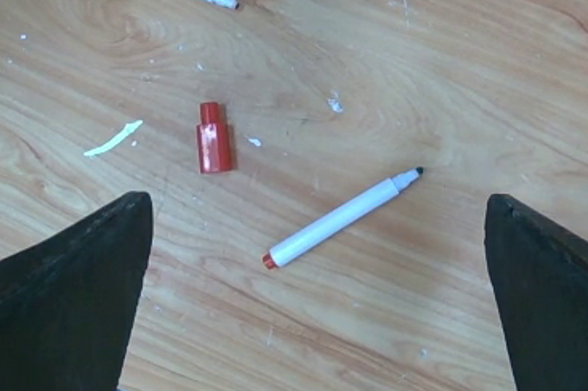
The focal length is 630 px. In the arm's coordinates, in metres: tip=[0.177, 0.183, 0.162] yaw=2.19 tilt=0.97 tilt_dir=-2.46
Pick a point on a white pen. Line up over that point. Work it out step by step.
White pen: at (338, 218)
Spot straight below the gripper: (335, 197)
Gap right in the picture ~ 0.002 m
Gap up in the picture ~ -0.009 m
Picture right, in the arm's axes = (cos(yaw), sin(yaw)) = (cos(2.19), sin(2.19)) = (-0.580, 0.814)
Picture up, in the arm's axes = (-sin(yaw), cos(yaw)) = (-0.814, -0.580)
Move = gap right * picture right + gap up * picture up = 0.002 * (-0.580, 0.814) + (-0.009) * (-0.814, -0.580) = (0.006, 0.007) m
New position = tip + move = (0.177, 0.183) + (0.006, 0.007) = (0.183, 0.190) m
Distance to move = sqrt(0.006**2 + 0.007**2) = 0.009 m
Already lined up (within 0.02 m)? 0.009 < 0.02, so yes
